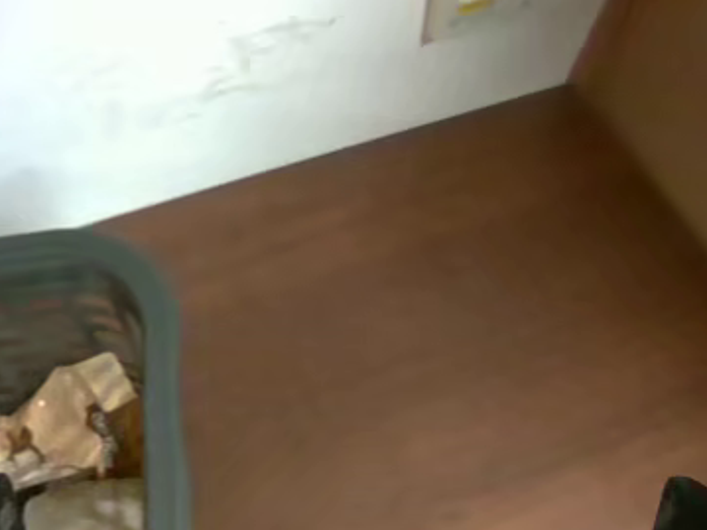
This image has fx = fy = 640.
From the viewpoint of this photo, the spot at pixel (140,52) is 548 mm away.
Ranking the spot at pixel (589,521) and the spot at pixel (550,274) by depth, the farther comes out as the spot at pixel (550,274).
A string stretched from the spot at pixel (38,138) to the spot at pixel (560,529) would measure 583 mm.
